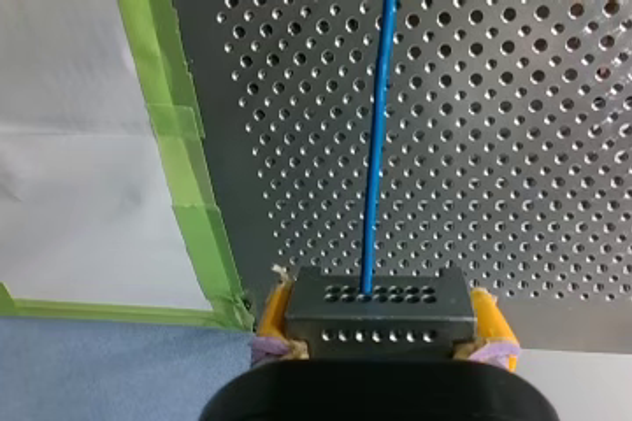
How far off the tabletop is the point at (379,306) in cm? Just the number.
27.2
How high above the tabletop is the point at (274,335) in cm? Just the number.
28.1
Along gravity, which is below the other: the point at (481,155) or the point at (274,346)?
point at (481,155)
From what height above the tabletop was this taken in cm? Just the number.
35.5
